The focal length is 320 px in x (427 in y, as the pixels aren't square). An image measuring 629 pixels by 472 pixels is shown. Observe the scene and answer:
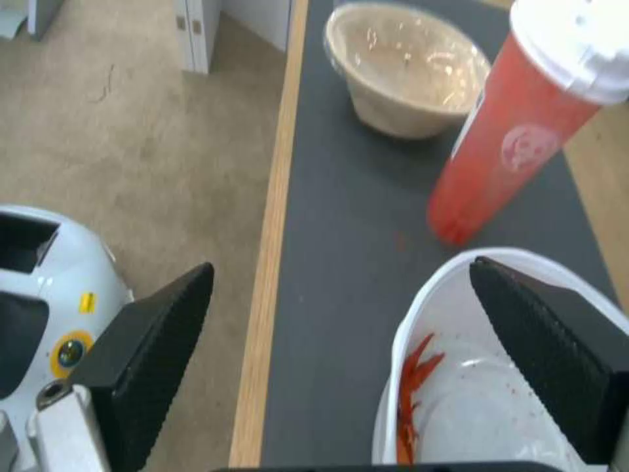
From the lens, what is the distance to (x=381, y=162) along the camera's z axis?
0.394m

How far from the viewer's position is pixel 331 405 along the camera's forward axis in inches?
10.75

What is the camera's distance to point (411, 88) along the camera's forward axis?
0.424 m

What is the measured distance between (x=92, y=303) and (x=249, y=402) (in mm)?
697

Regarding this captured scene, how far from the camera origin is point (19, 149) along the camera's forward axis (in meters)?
1.147

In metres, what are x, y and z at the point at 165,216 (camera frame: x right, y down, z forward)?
(-0.543, -0.058, 1.144)

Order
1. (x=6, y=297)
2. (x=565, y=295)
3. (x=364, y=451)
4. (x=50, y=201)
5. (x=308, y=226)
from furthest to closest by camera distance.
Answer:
(x=50, y=201) > (x=6, y=297) > (x=308, y=226) > (x=364, y=451) > (x=565, y=295)

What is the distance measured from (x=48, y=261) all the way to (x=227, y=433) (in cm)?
57.2

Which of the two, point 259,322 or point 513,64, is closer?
point 513,64

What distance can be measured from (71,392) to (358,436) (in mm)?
240

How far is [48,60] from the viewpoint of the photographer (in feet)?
4.338

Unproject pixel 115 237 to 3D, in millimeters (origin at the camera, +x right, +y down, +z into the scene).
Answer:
(-686, -1, 1082)

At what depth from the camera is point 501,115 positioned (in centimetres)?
24.9

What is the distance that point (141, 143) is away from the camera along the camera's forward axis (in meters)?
1.246

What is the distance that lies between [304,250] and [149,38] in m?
1.548

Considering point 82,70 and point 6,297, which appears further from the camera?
point 82,70

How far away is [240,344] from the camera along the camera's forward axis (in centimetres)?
101.9

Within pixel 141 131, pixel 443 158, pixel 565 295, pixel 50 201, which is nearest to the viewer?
pixel 565 295

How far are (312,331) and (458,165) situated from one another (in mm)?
185

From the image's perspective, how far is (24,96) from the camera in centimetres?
123.6

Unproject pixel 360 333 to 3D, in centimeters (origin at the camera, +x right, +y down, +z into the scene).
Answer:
(4.3, 6.8, 30.3)

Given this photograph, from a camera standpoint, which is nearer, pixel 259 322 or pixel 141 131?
pixel 259 322

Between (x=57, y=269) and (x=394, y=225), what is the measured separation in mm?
834
